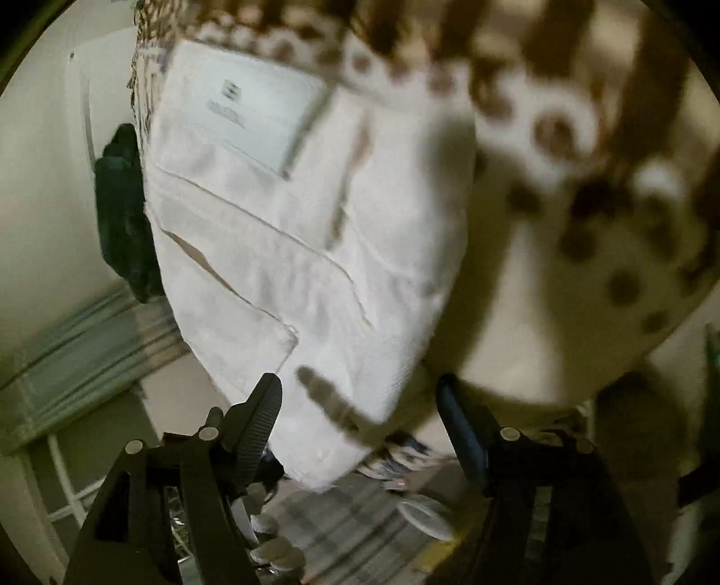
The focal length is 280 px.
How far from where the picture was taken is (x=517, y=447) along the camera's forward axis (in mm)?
64

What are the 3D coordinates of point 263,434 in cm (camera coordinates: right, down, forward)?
(-3.6, 4.8, 9.2)

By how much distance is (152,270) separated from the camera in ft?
4.961

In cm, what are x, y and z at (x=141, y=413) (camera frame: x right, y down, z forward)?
(-173.7, 84.8, 156.3)

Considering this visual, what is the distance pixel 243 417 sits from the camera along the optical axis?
0.083 metres

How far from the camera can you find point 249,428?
0.261 ft

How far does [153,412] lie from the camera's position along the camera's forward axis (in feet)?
5.252

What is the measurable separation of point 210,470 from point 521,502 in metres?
0.078

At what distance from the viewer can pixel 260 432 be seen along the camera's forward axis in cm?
8.8

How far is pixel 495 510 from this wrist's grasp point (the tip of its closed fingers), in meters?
0.089

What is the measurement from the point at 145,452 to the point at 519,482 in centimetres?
11.1

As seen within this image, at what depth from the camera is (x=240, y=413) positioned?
8.5cm

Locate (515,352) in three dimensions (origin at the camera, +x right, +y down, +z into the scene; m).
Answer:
(0.049, 0.015, 0.077)

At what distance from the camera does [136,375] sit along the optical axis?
1550mm

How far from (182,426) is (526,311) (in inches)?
89.64

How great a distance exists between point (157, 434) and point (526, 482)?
2.383m

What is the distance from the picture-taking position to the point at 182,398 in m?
1.725

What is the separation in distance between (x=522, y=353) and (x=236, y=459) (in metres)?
0.092

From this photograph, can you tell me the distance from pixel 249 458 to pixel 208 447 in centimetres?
1.6
